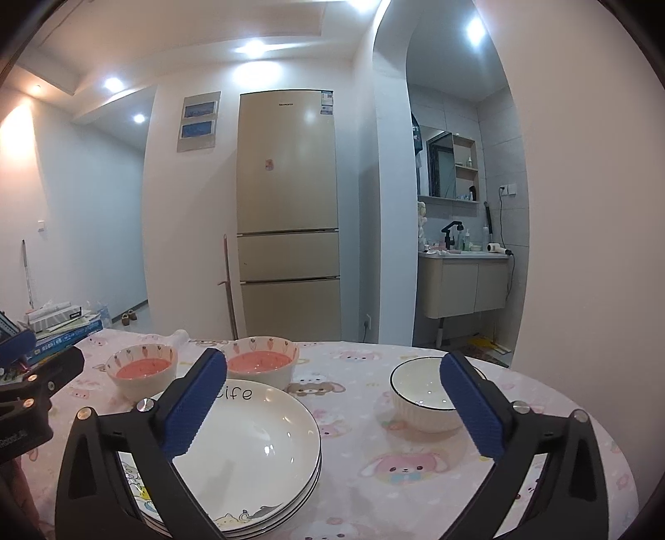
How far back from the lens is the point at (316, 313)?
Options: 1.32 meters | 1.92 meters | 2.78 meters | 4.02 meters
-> 1.32 meters
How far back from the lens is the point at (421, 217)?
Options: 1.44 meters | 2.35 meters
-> 1.44 meters
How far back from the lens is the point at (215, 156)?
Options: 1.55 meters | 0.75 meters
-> 1.55 meters
